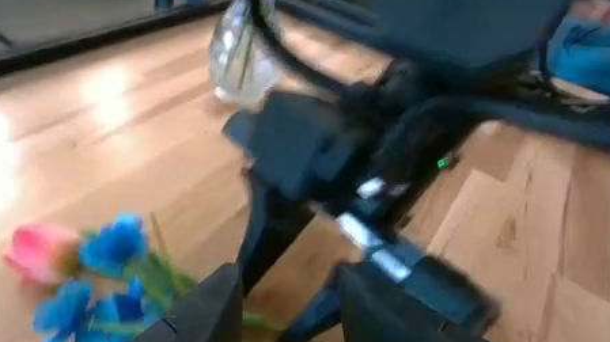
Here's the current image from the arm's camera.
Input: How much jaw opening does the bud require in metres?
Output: It's about 0.042 meters across.
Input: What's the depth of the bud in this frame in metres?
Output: Looks like 0.246 meters.
